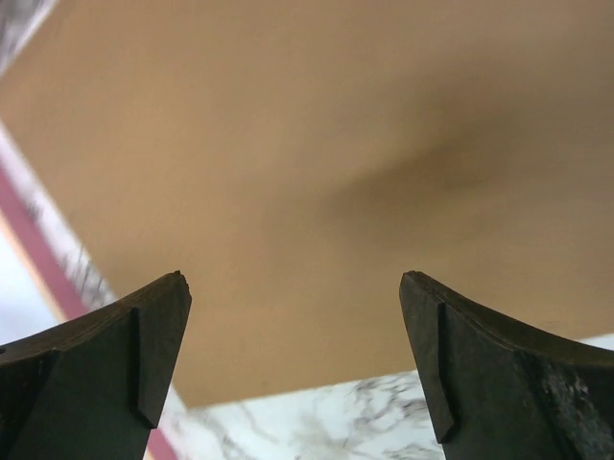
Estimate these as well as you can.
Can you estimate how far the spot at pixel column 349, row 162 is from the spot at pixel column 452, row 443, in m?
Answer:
0.140 metres.
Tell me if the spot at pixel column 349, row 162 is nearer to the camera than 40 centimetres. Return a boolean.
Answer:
True
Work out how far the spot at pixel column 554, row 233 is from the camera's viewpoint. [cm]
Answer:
17.8 centimetres.
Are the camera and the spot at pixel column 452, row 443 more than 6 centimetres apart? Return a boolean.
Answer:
True
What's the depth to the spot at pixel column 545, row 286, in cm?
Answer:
18.8 centimetres.
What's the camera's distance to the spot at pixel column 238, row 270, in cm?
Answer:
25.9 centimetres.
